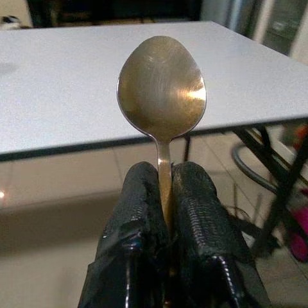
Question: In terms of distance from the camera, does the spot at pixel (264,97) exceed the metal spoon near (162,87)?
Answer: Yes.

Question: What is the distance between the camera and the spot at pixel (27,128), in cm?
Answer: Around 36.2 cm.

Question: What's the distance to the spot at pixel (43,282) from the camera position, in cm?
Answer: Around 86.6 cm.

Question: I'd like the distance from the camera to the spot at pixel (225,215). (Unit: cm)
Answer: Around 6.8 cm.

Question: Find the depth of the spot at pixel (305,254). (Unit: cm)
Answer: Around 95.0 cm.

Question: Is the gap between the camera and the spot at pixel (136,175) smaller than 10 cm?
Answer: Yes.

